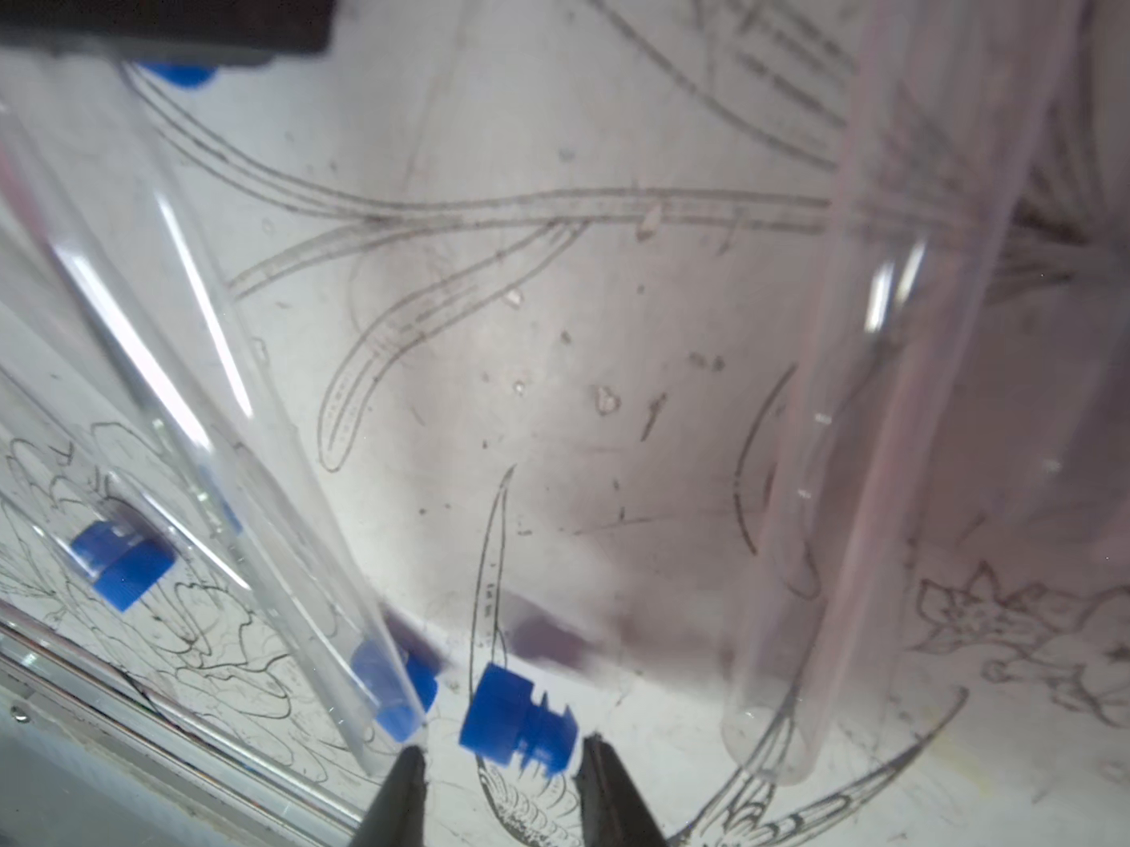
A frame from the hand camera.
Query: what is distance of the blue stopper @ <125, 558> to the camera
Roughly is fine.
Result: 0.14 meters
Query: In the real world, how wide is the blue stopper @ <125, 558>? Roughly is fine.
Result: 0.02 meters
